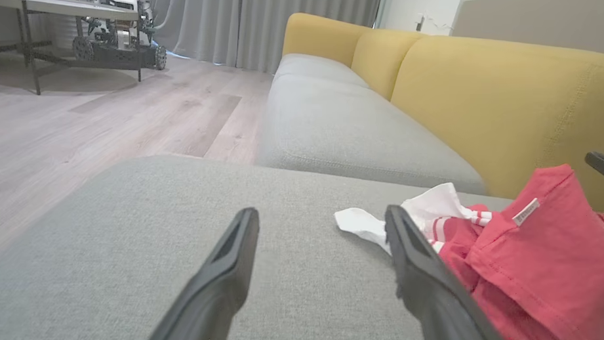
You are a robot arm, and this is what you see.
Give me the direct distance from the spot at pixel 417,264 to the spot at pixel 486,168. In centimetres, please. approx 87.1 cm
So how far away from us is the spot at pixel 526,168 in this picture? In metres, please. About 0.708 m from the camera.
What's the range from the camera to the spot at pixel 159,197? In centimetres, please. It's about 40.0 cm away.
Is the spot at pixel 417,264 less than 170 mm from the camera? yes
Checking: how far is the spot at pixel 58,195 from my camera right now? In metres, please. I'd say 0.926 m.
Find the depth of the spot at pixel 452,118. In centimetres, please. Around 102.4 cm.
